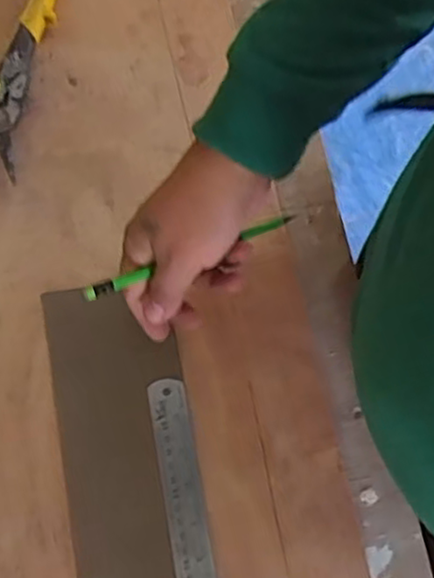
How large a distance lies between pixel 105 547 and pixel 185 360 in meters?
0.15

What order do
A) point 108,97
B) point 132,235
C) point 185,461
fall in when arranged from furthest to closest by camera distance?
point 108,97, point 185,461, point 132,235

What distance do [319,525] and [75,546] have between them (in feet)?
0.58

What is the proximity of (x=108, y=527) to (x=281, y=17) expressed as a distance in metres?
0.35

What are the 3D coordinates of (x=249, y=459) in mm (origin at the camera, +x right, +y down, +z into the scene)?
(24, 126, 502)

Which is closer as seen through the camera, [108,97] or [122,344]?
[122,344]

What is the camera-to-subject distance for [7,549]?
469 mm

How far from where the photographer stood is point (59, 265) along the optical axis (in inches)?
21.36

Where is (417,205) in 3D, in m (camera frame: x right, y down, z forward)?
(0.092, -0.037, 0.331)

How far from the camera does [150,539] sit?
0.49 metres

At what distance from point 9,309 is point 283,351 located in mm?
215

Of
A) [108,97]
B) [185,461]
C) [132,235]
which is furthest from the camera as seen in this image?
[108,97]

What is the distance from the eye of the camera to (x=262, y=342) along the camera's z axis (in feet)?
1.74

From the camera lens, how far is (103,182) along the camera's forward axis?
0.56 m

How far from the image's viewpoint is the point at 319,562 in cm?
47.9

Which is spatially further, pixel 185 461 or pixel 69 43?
pixel 69 43

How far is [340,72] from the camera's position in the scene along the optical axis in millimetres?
401

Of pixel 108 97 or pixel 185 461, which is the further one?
pixel 108 97

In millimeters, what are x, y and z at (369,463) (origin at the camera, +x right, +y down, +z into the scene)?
(114, 131, 514)

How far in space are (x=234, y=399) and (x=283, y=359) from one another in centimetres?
4.9

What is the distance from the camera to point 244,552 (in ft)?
1.57

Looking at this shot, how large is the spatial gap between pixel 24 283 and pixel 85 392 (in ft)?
0.34

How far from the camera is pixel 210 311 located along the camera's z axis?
0.53m
